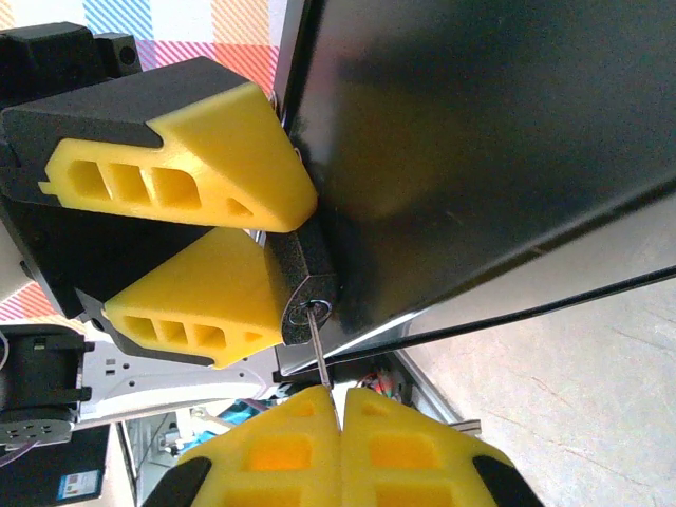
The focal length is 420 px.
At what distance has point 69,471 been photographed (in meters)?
0.81

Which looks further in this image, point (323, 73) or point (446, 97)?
point (323, 73)

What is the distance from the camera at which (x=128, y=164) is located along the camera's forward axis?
9.9cm

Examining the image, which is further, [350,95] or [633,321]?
[633,321]

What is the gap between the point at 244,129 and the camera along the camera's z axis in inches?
3.94

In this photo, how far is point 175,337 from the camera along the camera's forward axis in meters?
0.14

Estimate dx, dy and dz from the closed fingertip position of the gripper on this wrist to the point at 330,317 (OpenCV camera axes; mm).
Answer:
(-2, -17, 24)

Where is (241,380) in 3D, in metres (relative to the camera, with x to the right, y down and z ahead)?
(-0.099, 0.135, 0.446)

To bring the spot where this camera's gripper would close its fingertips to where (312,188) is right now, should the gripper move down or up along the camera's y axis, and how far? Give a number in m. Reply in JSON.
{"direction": "up", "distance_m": 0.052}

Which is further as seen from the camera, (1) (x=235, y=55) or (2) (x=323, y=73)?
(1) (x=235, y=55)

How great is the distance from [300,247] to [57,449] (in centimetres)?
99.3

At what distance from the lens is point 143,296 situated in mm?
133

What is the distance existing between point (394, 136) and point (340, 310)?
0.05 m

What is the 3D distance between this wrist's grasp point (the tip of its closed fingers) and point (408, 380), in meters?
0.39

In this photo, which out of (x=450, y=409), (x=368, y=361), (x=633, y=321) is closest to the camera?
(x=633, y=321)

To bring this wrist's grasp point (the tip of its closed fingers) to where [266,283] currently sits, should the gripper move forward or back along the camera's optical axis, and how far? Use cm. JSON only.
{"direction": "forward", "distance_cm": 4.1}

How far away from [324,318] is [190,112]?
6.1 centimetres

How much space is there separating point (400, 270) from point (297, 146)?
6.1 cm

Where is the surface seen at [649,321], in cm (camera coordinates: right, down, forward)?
(15.7, 3.3, 20.5)

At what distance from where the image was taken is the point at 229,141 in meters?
0.10

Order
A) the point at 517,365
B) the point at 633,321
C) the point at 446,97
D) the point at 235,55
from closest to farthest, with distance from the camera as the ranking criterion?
the point at 446,97, the point at 633,321, the point at 517,365, the point at 235,55

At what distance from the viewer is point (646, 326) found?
0.21 metres

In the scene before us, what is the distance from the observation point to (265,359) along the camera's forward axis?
464mm

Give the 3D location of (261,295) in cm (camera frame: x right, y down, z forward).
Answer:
(-2.2, 1.3, 13.0)

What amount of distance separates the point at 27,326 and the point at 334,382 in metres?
0.33

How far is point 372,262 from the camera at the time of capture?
89 mm

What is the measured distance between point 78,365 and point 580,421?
0.41 metres
